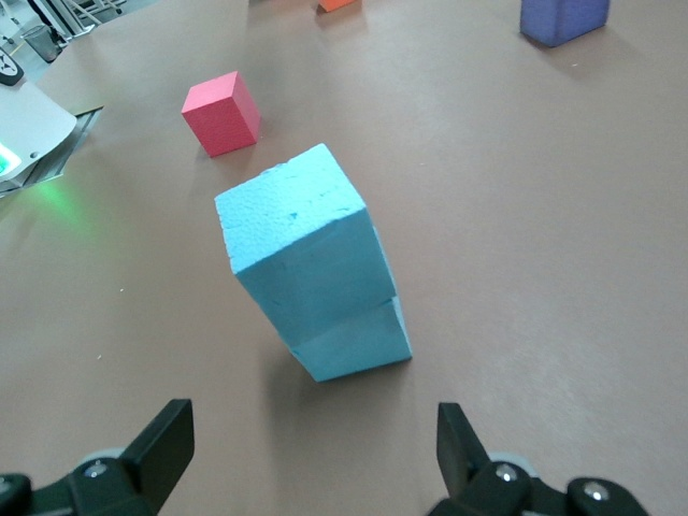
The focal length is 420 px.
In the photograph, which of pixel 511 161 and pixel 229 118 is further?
pixel 229 118

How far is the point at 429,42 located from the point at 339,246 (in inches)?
16.99

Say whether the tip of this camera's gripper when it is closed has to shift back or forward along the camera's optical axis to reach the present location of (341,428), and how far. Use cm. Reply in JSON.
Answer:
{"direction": "forward", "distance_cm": 6.9}

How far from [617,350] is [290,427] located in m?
0.184

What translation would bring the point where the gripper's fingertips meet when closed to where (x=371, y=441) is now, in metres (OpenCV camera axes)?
(0.024, 0.038, 0.060)

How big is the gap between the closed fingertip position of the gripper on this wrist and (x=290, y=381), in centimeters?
10.2

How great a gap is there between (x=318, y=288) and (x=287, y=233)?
0.108ft

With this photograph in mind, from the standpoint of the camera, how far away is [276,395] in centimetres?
25.8

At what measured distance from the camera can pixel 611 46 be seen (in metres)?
0.392

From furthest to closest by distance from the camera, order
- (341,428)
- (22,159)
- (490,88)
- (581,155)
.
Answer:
1. (22,159)
2. (490,88)
3. (581,155)
4. (341,428)

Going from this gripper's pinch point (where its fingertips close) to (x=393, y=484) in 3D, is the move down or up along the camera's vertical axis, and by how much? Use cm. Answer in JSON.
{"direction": "down", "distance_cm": 5.3}

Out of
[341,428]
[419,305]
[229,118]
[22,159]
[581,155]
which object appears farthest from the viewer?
[22,159]

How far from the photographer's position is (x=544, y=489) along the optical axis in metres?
0.104

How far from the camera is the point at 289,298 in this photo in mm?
187

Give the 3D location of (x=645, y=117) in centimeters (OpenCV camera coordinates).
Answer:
(23.2, -11.0, 31.9)

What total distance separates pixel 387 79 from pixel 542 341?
0.355 meters

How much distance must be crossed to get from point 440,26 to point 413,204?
32.2 centimetres

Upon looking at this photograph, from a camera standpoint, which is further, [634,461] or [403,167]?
[403,167]

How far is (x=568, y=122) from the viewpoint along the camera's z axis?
342 mm

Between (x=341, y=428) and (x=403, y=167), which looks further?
(x=403, y=167)

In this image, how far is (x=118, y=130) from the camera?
0.605 meters

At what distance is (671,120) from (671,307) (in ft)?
0.561

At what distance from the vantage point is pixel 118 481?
101mm

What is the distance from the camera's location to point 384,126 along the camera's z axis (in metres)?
0.414

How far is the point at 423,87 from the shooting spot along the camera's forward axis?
44.0 cm

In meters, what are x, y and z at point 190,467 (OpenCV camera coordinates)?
(-0.092, 0.123, 0.244)

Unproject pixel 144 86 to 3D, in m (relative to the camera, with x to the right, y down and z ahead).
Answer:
(-0.339, -0.291, 0.693)
